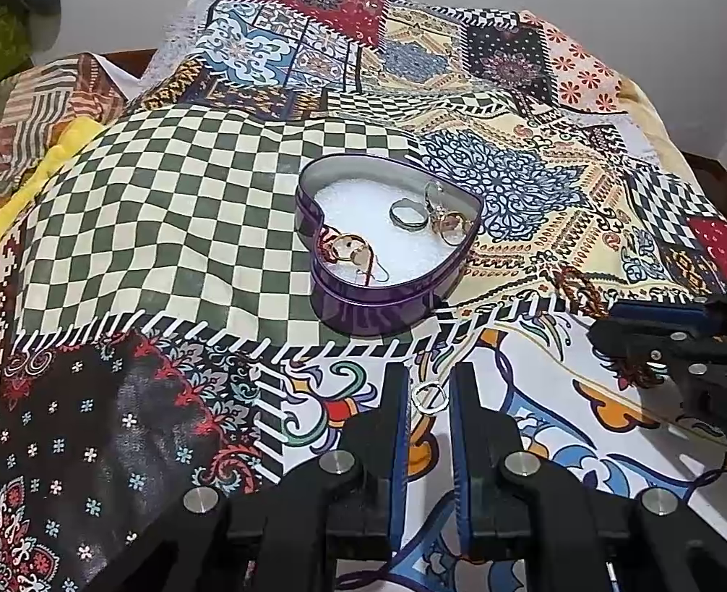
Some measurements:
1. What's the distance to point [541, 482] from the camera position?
7.0 cm
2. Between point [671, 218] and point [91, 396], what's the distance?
42.3 cm
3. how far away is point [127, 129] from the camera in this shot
26.3 cm
